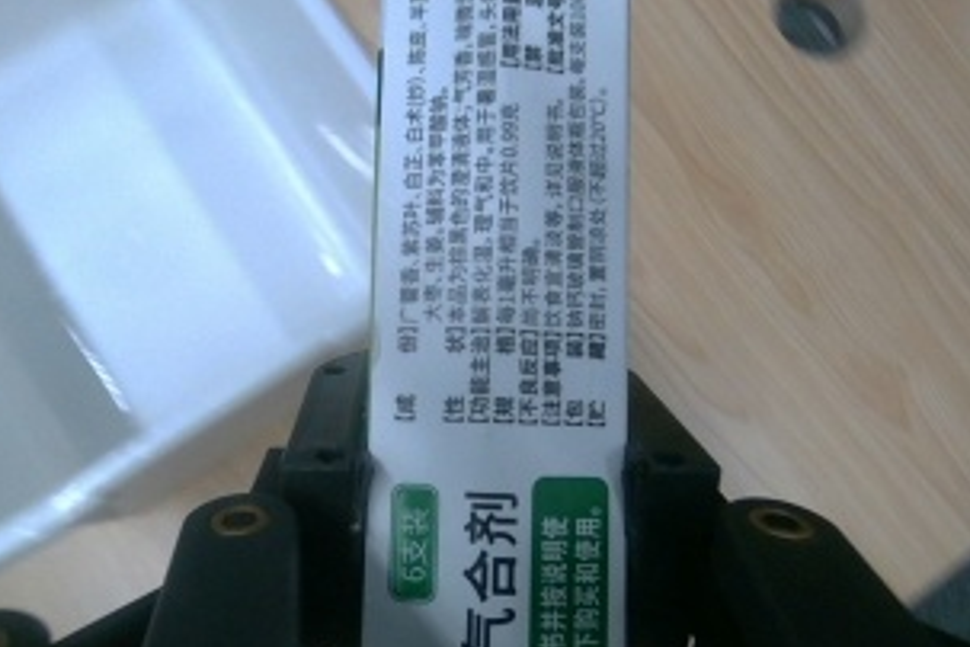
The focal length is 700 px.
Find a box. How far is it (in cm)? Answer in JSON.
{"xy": [497, 379], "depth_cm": 8.1}
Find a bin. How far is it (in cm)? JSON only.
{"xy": [14, 264], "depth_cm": 31.5}
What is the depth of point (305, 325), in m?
0.320
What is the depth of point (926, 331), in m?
0.333
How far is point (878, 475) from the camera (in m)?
0.320
